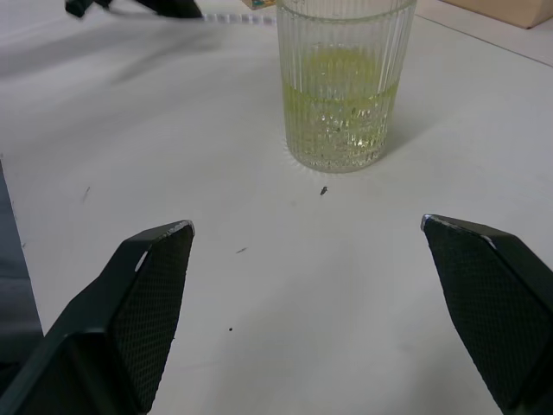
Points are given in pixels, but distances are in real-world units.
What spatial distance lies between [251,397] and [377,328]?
61 mm

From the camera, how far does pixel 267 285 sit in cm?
17.0

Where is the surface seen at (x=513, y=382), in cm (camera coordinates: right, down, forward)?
(4.7, 3.5, 6.6)

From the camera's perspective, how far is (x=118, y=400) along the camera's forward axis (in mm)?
61

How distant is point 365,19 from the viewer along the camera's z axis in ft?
0.49

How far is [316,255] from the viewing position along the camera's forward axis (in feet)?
0.59

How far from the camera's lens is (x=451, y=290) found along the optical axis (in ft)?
0.29

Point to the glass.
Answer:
(340, 95)

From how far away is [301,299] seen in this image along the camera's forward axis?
16.5 centimetres

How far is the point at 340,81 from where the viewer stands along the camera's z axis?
172 mm

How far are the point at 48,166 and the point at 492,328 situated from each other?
0.28m

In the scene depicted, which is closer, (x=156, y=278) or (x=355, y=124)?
(x=156, y=278)

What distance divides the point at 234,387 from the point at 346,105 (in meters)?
0.15

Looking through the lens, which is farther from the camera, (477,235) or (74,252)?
(74,252)

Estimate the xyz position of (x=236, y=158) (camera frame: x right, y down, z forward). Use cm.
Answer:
(-2.7, -3.2, 23.4)

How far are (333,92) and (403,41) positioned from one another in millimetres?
44

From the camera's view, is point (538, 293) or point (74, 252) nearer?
point (538, 293)

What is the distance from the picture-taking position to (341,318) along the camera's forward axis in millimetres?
157
